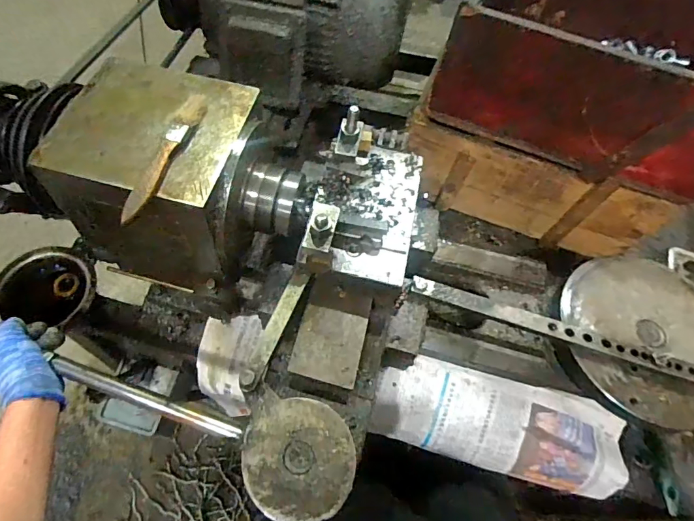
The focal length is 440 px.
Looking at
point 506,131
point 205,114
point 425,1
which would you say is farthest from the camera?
point 425,1

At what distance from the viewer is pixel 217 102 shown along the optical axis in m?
0.418

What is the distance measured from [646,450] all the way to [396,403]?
311 millimetres

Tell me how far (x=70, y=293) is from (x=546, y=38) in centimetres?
68.4

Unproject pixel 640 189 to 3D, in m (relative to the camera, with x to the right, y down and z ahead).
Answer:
(0.365, -0.092, 0.598)

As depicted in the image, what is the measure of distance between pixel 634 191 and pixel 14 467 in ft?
2.444

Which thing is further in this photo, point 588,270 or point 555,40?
point 588,270

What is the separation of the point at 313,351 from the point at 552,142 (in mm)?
403

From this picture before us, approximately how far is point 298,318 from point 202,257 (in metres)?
0.122

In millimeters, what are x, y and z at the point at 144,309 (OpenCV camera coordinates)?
(-306, 74, 639)

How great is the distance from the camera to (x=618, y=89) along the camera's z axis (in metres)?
0.503

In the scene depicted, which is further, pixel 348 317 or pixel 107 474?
pixel 107 474

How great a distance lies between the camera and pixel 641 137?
1.755ft

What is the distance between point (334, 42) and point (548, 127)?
12.16 inches

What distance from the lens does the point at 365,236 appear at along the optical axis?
1.531 feet

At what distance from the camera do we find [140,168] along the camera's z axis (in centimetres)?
39.3

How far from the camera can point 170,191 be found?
1.199 ft

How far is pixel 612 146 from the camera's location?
555 mm

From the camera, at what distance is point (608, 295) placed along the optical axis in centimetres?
54.7

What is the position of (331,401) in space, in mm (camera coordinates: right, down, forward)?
(-18, 142, 458)

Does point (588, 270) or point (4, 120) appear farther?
point (588, 270)

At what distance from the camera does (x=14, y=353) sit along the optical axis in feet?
1.331

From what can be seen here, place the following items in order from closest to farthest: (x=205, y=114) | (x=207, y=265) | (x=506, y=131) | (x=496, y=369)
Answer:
(x=205, y=114) < (x=207, y=265) < (x=496, y=369) < (x=506, y=131)
